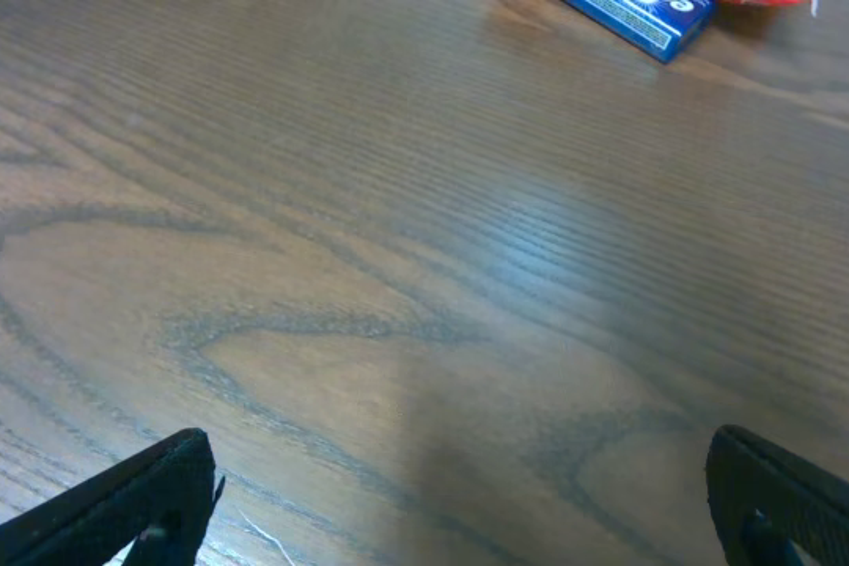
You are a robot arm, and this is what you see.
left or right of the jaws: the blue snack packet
right
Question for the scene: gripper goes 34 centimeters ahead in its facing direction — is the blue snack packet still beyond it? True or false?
false
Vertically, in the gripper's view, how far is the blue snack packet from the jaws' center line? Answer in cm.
8.3 centimeters up
